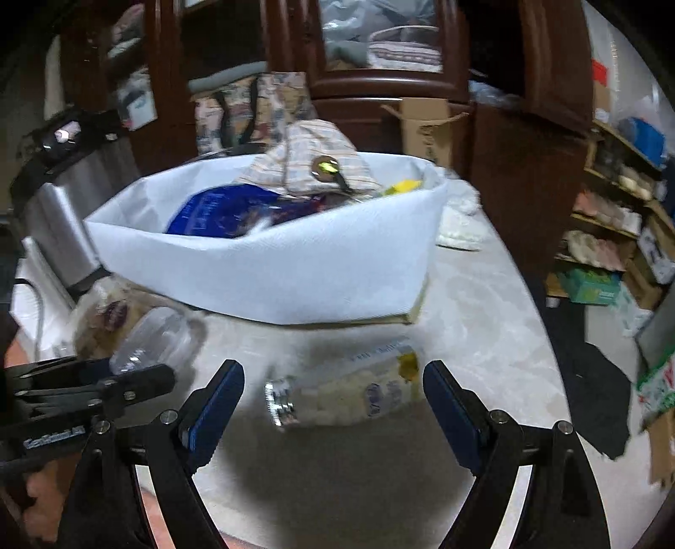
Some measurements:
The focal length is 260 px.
- Looking at this photo, what's the depth of the white cloth at 460,216?
- around 0.237 metres
- Can you see whether the spot at 402,492 or the spot at 267,131 is farther from the camera?
- the spot at 267,131
- The spot at 178,202 or the spot at 320,435, farther from camera?
- the spot at 178,202
- Checking: how far is the spot at 256,274 from my camera right now?
- around 0.126 metres
- Say the depth of the spot at 544,276.
- around 0.665 metres
- If I drew a straight line from the spot at 402,492 to the white cloth at 460,216, how long would it be?
- around 0.247 metres
